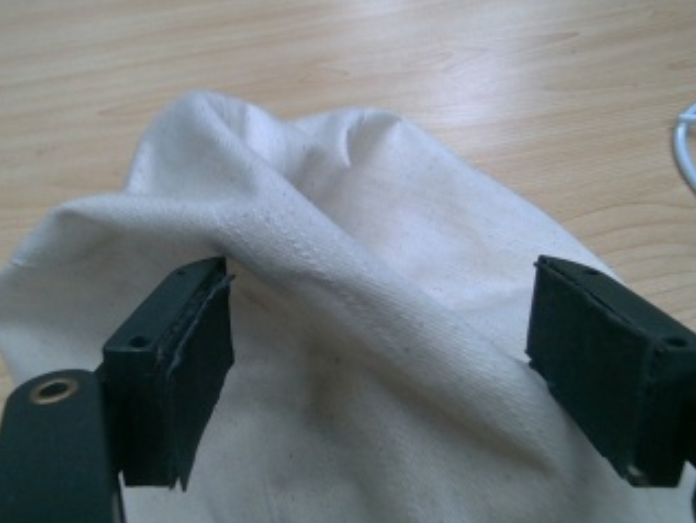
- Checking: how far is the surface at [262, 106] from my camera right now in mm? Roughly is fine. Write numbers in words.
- Two hundred eighty-seven millimetres
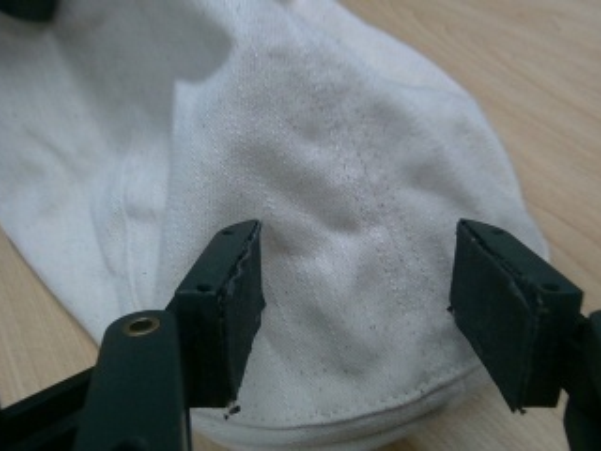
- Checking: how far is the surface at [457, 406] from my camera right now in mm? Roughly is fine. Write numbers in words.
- One hundred twenty-five millimetres
